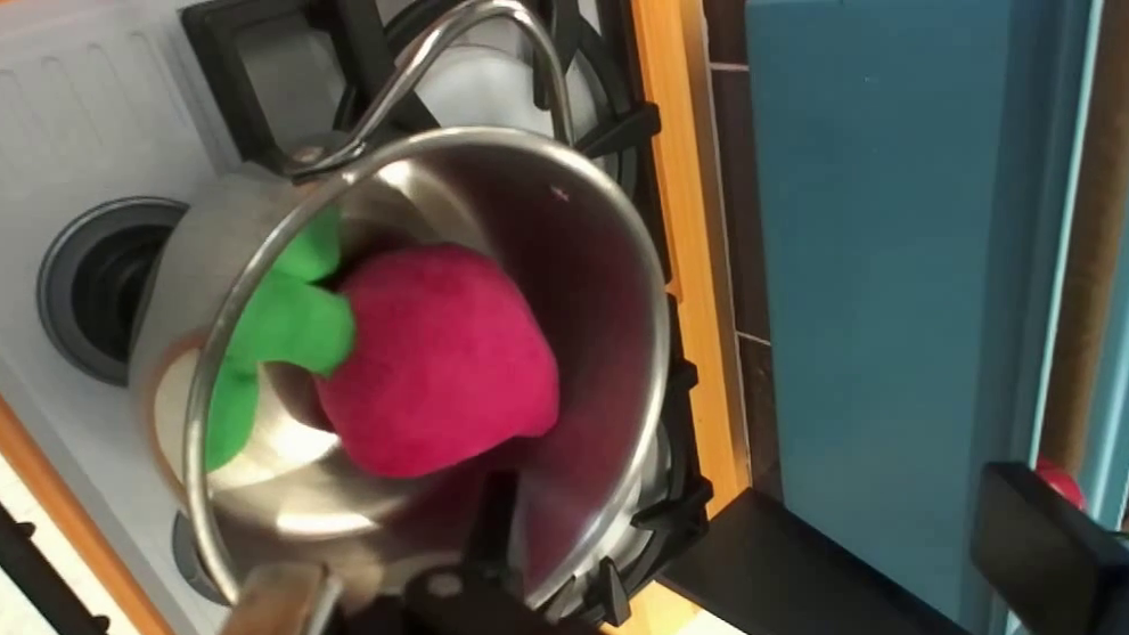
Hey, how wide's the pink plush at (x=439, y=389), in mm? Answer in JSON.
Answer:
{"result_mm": 61}
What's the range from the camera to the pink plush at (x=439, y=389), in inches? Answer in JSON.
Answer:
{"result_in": 8.7}
